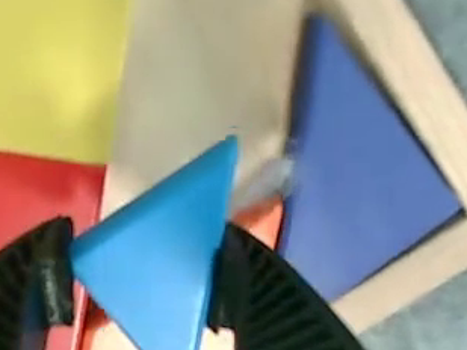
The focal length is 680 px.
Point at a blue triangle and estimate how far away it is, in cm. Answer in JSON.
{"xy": [144, 263], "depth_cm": 11.2}
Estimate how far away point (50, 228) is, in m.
0.115
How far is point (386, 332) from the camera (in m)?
0.151
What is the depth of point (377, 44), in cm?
12.7
